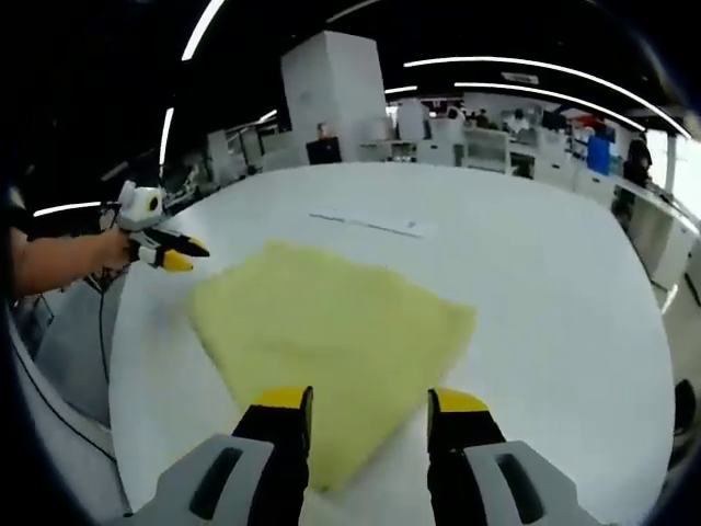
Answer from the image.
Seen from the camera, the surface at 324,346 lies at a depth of 8.6 inches.
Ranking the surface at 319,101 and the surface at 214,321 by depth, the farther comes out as the surface at 319,101.
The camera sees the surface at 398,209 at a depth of 20.0 inches.
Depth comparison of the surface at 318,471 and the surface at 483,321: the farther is the surface at 483,321.
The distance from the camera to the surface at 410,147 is 78.2 inches.
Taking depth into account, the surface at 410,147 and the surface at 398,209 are 75.2 inches apart.
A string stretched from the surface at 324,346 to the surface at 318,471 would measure 4.7 inches.
